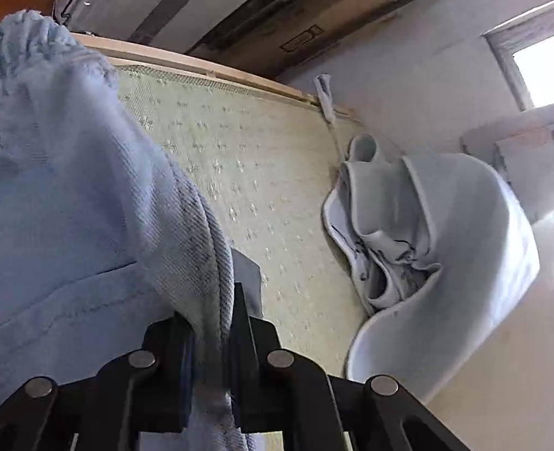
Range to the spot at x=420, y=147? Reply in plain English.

Looking through the camera, the spot at x=420, y=147 is about 102.7 cm away.

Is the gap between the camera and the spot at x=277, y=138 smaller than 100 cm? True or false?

true

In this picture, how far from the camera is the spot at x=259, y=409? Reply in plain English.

From the lens, the spot at x=259, y=409 is about 6.6 cm away.

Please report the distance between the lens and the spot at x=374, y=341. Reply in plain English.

The spot at x=374, y=341 sits 66.4 cm from the camera.

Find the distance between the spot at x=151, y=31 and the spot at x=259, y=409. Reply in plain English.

The segment joining the spot at x=151, y=31 and the spot at x=259, y=409 has a length of 78.5 cm.

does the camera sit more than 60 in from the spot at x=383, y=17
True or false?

false

